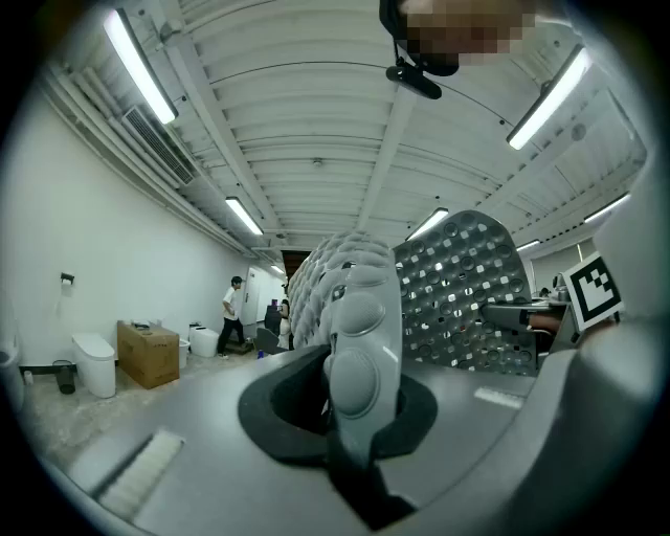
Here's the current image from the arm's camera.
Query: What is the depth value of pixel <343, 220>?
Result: About 2.92 m.
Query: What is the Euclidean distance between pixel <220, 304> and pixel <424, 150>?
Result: About 4.75 m.
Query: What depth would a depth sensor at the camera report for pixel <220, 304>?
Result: About 3.32 m.
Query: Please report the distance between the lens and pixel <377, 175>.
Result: About 1.65 m.
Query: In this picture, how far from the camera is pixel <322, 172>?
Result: About 1.79 m.
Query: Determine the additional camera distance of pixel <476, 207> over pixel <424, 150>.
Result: About 0.74 m.
